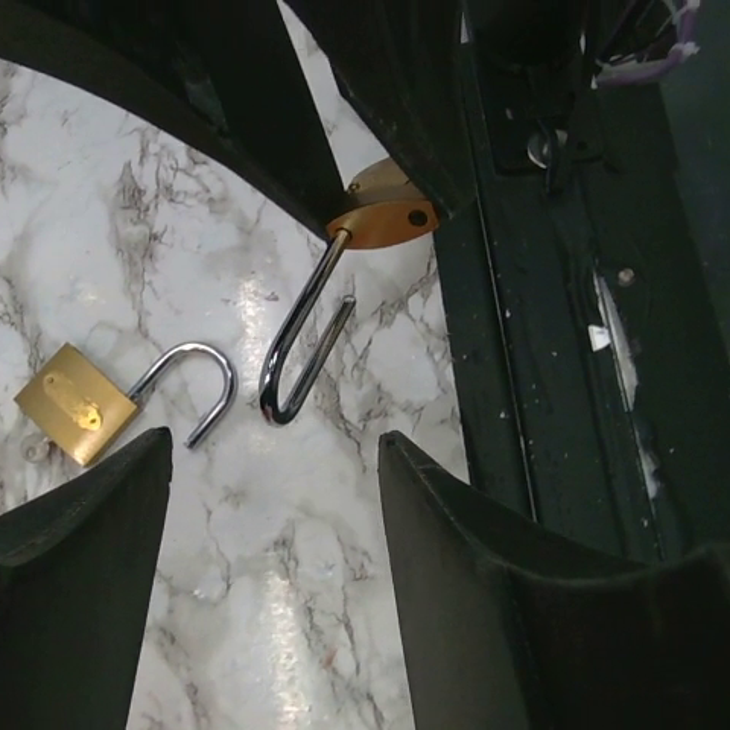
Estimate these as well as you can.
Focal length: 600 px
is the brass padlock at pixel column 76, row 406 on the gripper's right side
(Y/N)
N
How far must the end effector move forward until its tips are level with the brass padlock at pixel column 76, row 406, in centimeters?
The brass padlock at pixel column 76, row 406 is 13.9 centimeters ahead.
